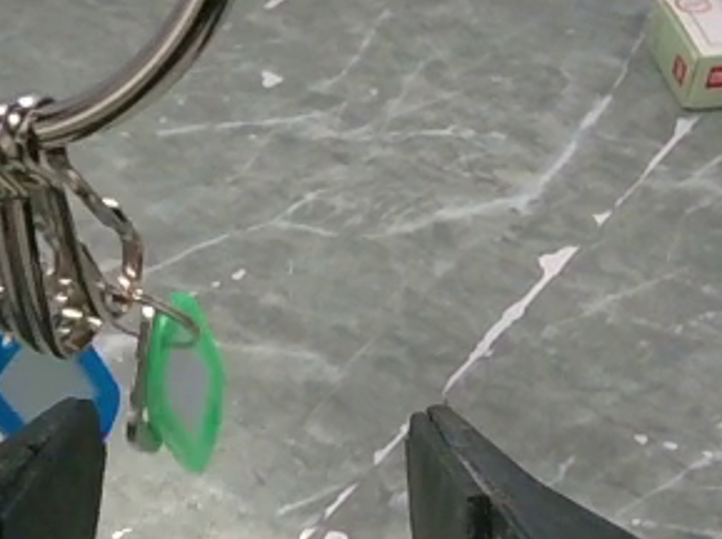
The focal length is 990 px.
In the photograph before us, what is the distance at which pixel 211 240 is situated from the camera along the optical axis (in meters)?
0.43

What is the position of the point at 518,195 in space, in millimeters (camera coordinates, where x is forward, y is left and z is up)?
(457, -71, 33)

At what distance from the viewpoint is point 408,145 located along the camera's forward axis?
47.7 cm

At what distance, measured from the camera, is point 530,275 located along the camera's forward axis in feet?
1.39

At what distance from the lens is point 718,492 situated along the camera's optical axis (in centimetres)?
35.8

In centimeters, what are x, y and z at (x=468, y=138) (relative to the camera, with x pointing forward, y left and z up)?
(48.3, -5.1, 6.3)

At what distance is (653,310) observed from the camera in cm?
41.5

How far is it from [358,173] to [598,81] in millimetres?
145

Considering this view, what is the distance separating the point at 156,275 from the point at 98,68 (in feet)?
0.50

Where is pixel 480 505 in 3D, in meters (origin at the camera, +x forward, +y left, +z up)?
(0.099, -0.012, -0.024)

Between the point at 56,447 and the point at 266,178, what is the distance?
13.39 inches

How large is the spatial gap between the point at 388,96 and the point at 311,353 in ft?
0.55

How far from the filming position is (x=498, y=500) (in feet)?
0.33

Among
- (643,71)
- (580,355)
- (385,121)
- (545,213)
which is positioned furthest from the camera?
(643,71)

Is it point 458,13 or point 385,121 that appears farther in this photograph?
point 458,13

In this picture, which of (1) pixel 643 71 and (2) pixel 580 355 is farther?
(1) pixel 643 71

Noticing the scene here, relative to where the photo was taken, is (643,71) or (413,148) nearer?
(413,148)

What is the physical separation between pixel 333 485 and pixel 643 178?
8.65 inches

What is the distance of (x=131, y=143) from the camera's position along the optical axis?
18.48 inches

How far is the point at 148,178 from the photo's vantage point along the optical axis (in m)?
0.45

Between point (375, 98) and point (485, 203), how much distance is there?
88 millimetres

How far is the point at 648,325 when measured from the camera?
16.08 inches

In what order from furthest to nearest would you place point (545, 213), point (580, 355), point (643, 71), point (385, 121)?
point (643, 71), point (385, 121), point (545, 213), point (580, 355)
